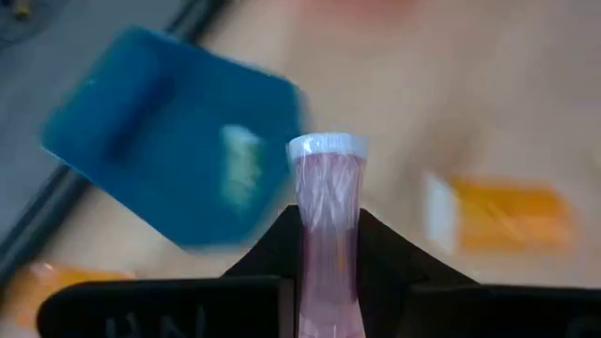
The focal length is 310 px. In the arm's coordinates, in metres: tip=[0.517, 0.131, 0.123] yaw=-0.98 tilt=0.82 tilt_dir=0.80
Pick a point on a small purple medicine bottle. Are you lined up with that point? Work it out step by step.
Small purple medicine bottle: at (329, 225)
Spot straight below the gripper: (331, 225)
Gap right in the picture ≈ 0.002 m
Gap up in the picture ≈ -0.006 m
Picture right, in the arm's axes = (cos(yaw), sin(yaw)) = (cos(-0.98), sin(-0.98)) = (0.557, -0.830)
Picture up, in the arm's axes = (-sin(yaw), cos(yaw)) = (0.830, 0.557)
Move = gap right × picture right + gap up × picture up = 0.002 × (0.557, -0.830) + (-0.006) × (0.830, 0.557) = (-0.004, -0.005) m
New position = tip + move = (0.517, 0.131) + (-0.004, -0.005) = (0.513, 0.126) m
Length of the move = √((-0.004)² + (-0.005)²) = 0.006 m
Lined up (within 0.02 m)? 0.006 < 0.02, so yes
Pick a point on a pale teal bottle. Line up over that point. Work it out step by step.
Pale teal bottle: at (239, 169)
Spot straight below the gripper: (331, 225)
Gap right in the picture ≈ -0.089 m
Gap up in the picture ≈ 0.084 m
Picture right, in the arm's axes = (cos(yaw), sin(yaw)) = (cos(-0.98), sin(-0.98)) = (0.557, -0.830)
Picture up, in the arm's axes = (-sin(yaw), cos(yaw)) = (0.830, 0.557)
Move = gap right × picture right + gap up × picture up = -0.089 × (0.557, -0.830) + 0.084 × (0.830, 0.557) = (0.020, 0.121) m
New position = tip + move = (0.517, 0.131) + (0.020, 0.121) = (0.537, 0.252) m
Length of the move = √(0.020² + 0.121²) = 0.123 m
Lined up before moving (within 0.02 m)? 0.123 ≥ 0.02, so no
